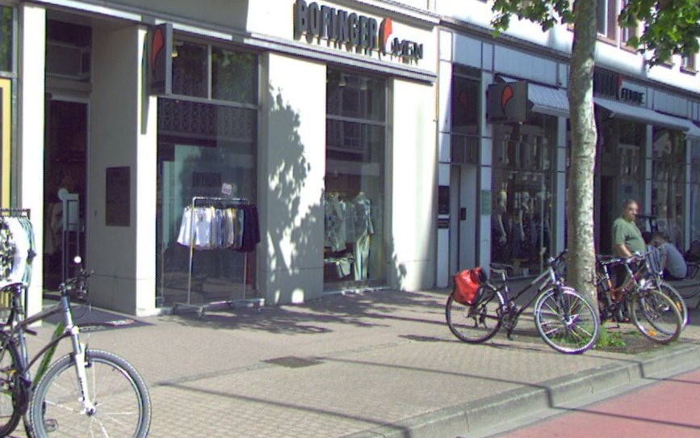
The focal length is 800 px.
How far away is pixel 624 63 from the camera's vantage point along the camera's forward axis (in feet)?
78.0

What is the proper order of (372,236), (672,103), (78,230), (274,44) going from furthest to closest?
1. (672,103)
2. (372,236)
3. (274,44)
4. (78,230)

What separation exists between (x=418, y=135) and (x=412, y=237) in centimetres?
186

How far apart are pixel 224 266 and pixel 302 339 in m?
3.22

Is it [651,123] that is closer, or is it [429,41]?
[429,41]

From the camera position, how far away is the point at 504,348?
9.15 meters

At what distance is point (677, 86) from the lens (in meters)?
26.6

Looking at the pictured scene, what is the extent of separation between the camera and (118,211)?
35.2ft

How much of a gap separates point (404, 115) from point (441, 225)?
2.37 meters

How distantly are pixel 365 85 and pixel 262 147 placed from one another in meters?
3.29

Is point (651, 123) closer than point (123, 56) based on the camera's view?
No

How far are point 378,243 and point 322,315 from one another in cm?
413

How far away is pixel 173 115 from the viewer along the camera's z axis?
40.3 m

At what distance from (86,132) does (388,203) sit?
6081mm

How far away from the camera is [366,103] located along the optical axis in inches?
641

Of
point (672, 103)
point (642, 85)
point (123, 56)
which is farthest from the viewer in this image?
point (672, 103)

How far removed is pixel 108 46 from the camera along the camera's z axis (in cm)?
1091

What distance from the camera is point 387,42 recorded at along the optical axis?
14842 millimetres

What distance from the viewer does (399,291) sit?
14829mm

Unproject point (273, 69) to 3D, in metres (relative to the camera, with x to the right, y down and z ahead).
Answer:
(-1.19, -2.24, 12.50)

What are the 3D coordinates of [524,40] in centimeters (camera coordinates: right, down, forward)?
(378, -383, 1905)

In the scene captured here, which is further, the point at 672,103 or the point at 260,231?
the point at 672,103

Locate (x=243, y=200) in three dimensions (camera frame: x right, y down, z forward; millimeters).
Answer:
(-1635, -270, 12309)
